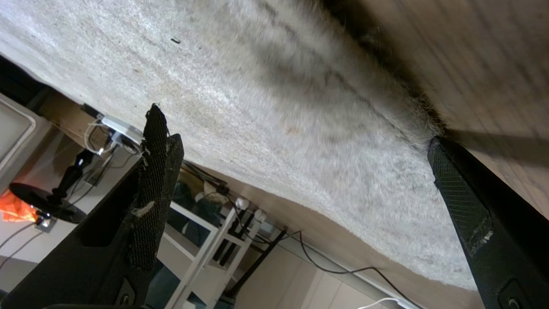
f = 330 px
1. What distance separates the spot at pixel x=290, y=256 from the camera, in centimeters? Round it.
around 259 centimeters
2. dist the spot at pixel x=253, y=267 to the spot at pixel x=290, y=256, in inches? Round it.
around 21 inches
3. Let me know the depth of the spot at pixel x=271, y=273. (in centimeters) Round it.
around 252 centimeters
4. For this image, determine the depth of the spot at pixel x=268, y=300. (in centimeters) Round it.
around 254 centimeters
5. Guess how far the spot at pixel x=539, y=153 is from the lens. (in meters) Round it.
around 0.11 meters
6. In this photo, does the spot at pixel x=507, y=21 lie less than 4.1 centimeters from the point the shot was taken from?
no
